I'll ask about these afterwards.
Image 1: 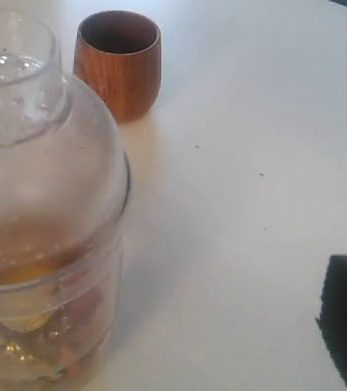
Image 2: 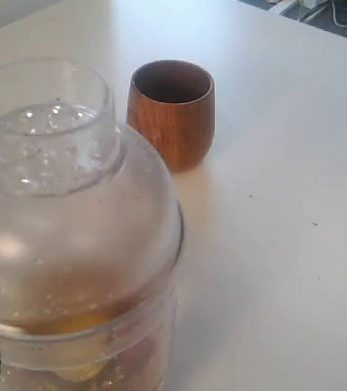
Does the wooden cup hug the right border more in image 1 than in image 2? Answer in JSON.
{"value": "no"}
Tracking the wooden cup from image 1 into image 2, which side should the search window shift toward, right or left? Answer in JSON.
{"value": "right"}
